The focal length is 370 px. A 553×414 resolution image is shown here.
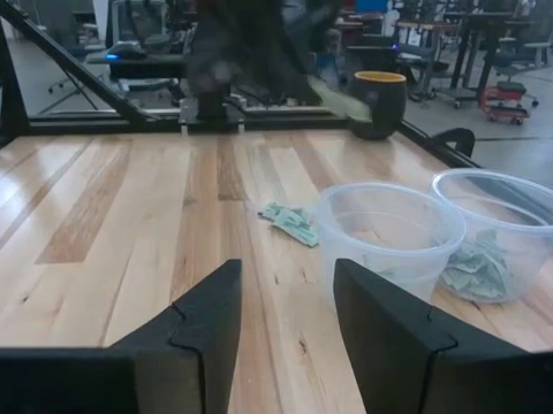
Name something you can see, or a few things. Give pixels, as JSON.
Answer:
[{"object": "cups", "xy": [389, 240]}]

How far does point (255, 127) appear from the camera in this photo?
73.7 centimetres

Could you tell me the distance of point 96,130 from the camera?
2.231 ft

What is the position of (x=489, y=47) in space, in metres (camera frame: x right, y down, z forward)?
(2.058, -1.550, 3.767)

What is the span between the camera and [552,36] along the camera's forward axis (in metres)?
3.97

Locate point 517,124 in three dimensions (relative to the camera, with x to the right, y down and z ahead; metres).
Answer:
(2.313, -0.791, 3.742)

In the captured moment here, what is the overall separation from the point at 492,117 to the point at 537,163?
2.973 feet

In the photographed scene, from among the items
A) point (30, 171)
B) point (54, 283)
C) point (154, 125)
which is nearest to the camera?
point (54, 283)

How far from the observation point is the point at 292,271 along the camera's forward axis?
1.165 ft

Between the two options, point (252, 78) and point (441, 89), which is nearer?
point (252, 78)

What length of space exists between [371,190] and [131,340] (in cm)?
29.2

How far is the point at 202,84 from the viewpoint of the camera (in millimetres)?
325

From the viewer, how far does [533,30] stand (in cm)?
387.5

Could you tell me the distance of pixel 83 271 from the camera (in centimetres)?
33.8

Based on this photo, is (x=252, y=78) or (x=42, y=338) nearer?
(x=42, y=338)

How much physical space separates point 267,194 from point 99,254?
0.714ft

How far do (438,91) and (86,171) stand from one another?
13.418ft

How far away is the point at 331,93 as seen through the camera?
14.16 inches
